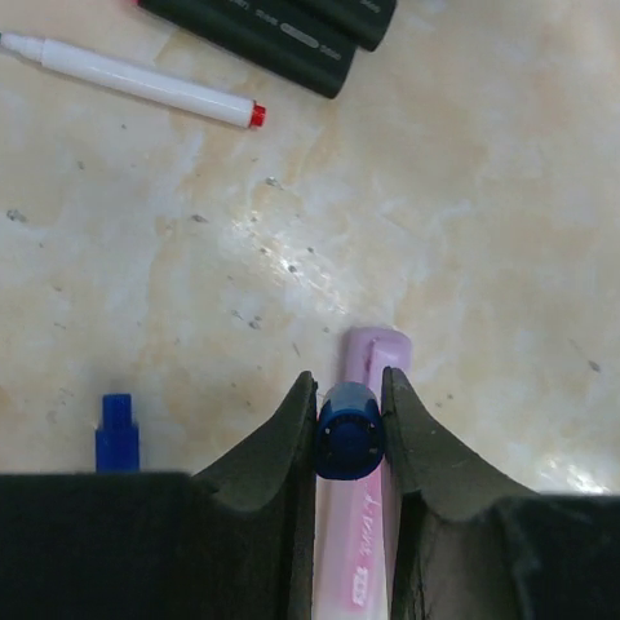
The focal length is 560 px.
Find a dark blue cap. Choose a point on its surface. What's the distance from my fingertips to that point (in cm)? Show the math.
Where the fingertips would meet: pixel (354, 382), depth ≈ 14.9 cm
Dark blue cap: pixel (118, 432), depth ≈ 17.4 cm
Ahead = object depth − fingertip depth = 17.4 − 14.9 = 2.5 cm
Right of the fingertips ≈ -7.4 cm
Down from the fingertips ≈ 1.9 cm
Straight-line distance = √(ahead² + right² + down²) = √(2.5² + (-7.4)² + 1.9²) = 8.0 cm
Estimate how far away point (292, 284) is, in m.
0.206
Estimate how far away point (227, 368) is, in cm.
19.7
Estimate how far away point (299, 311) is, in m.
0.206
